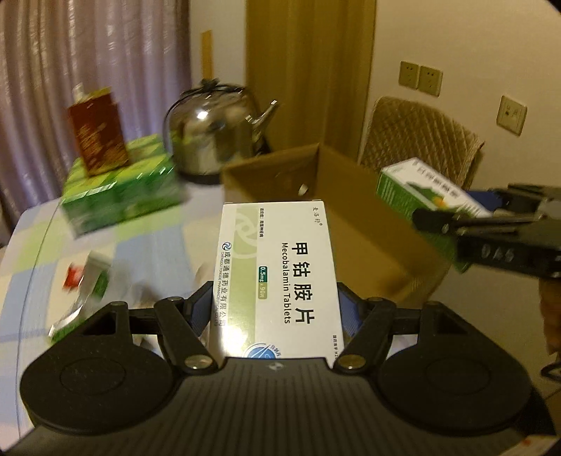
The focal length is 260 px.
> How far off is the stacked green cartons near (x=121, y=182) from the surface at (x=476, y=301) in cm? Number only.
109.2
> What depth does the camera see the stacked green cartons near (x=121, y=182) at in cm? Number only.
45.2
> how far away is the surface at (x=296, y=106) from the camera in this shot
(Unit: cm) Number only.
78.0
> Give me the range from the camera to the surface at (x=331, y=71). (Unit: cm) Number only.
75.9
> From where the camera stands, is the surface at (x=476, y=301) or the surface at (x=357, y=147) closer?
surface at (x=476, y=301)
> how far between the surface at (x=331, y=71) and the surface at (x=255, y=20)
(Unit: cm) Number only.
31.9
